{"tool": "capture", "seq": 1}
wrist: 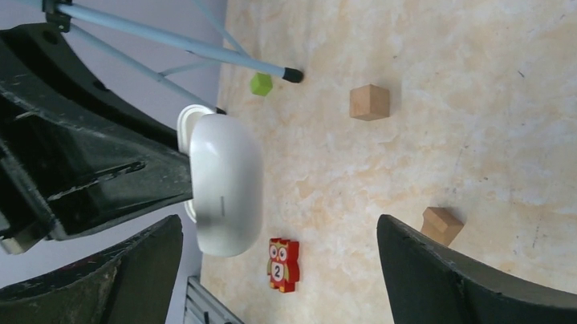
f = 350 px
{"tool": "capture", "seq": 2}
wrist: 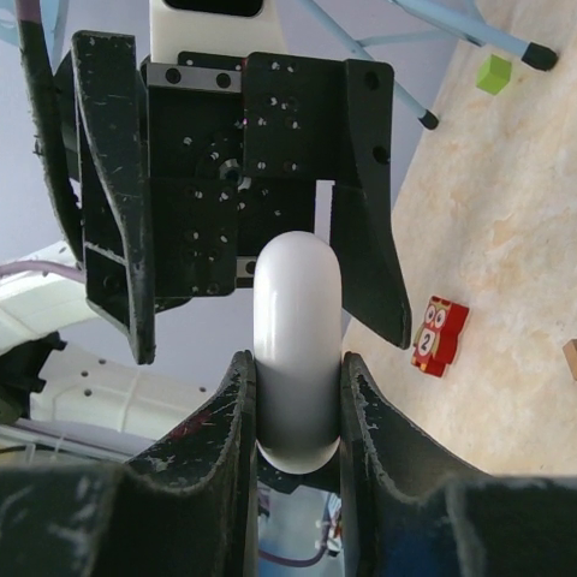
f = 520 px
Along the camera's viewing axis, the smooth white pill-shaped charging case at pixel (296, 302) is 13.1 centimeters out.
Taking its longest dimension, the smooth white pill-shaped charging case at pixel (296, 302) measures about 6.3 centimeters.
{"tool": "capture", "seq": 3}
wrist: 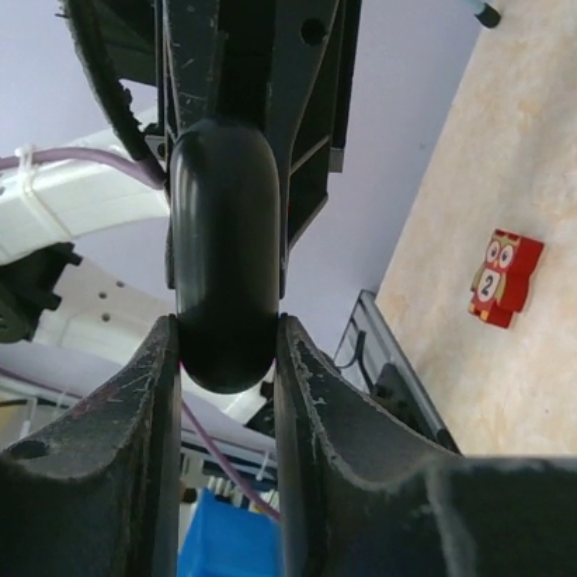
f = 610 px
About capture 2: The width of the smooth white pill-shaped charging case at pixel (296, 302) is 2.2 centimeters.
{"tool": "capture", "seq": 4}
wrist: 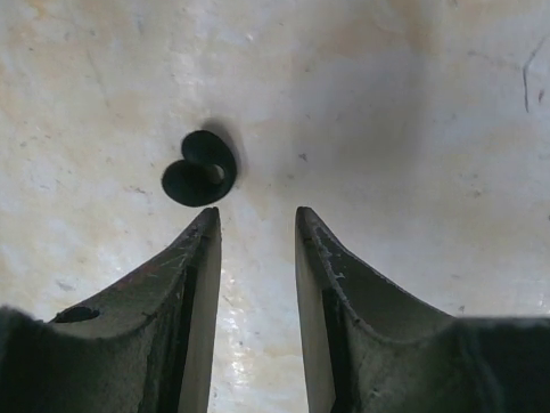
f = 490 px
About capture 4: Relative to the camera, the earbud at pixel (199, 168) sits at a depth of 16.9 centimeters.
